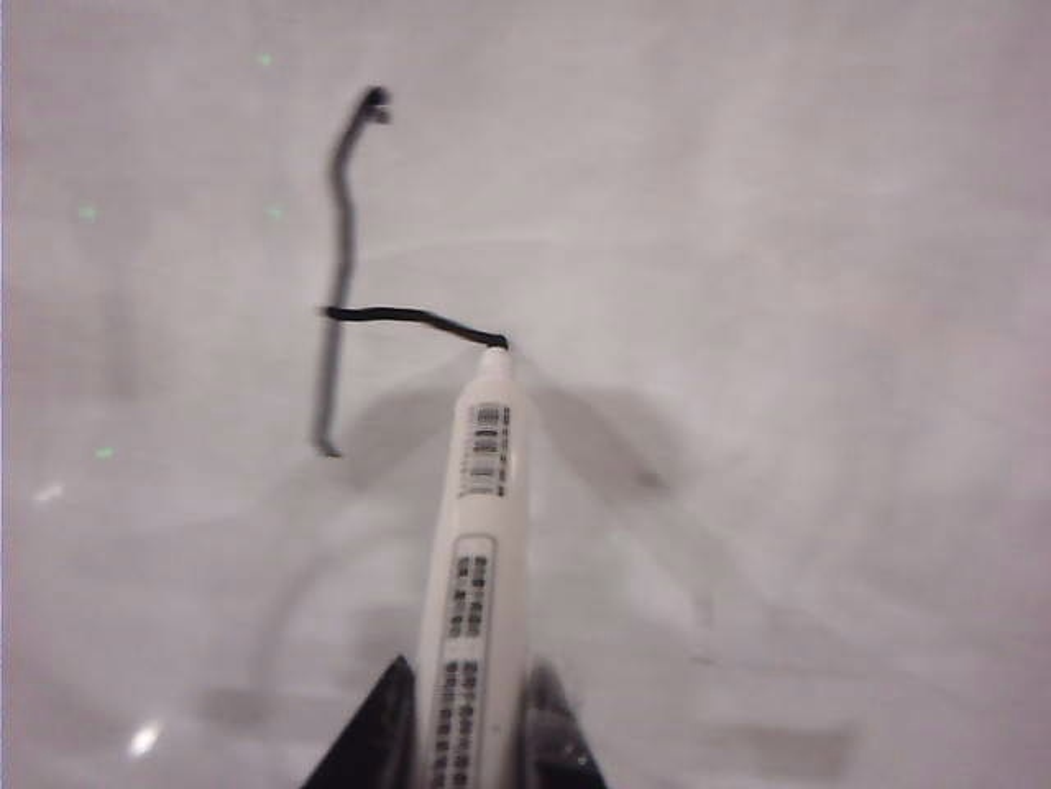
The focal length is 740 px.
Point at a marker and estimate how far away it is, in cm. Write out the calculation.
Position in the image: (473, 561)
Endpoints: (430, 564), (523, 567)
Apparent span = √((523 - 430)² + (567 - 564)²) = 93 px
True span ≈ 1.4 cm
Depth = focal length · true span / apparent span = 740 · 1.4 / 93 = 11.1 cm
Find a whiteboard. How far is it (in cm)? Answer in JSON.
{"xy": [789, 247], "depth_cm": 15.3}
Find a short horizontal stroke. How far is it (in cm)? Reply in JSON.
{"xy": [413, 318], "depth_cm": 16.6}
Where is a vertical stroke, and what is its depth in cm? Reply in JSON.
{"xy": [340, 265], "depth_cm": 16.3}
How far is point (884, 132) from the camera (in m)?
0.142
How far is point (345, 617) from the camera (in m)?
0.202
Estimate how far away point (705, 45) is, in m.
0.139
